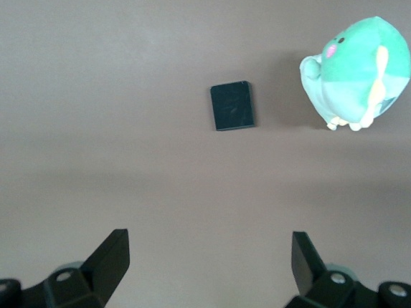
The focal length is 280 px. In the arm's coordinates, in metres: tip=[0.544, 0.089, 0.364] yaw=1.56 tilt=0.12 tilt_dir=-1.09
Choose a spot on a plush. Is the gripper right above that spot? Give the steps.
Plush: pixel (357, 74)
Where the gripper would land: (243, 135)
Error right in the picture: about 0.141 m
Error up in the picture: about 0.103 m
Picture right, in the arm's axes = (cos(yaw), sin(yaw)) = (cos(1.56), sin(1.56)) = (0.011, 1.000)
Picture up, in the arm's axes = (-sin(yaw), cos(yaw)) = (-1.000, 0.011)
Move = error right * picture right + error up * picture up = 0.141 * (0.011, 1.000) + 0.103 * (-1.000, 0.011) = (-0.101, 0.142) m
New position = tip + move = (0.544, 0.089) + (-0.101, 0.142) = (0.443, 0.231) m
Distance to move = sqrt((-0.101)^2 + 0.142^2) = 0.174 m
Lined up (within 0.02 m)? 0.174 >= 0.02, so no
